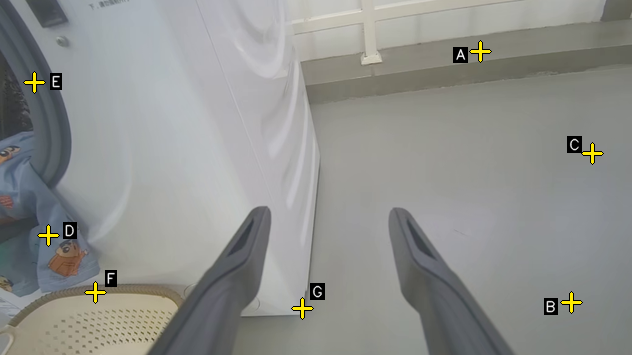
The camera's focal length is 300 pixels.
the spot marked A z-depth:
85.4 centimeters
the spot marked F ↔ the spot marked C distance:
91.6 centimeters
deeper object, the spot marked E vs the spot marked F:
the spot marked F
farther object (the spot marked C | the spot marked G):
the spot marked C
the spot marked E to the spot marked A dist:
99.5 centimeters
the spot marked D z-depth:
31.8 centimeters
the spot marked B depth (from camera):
40.1 centimeters
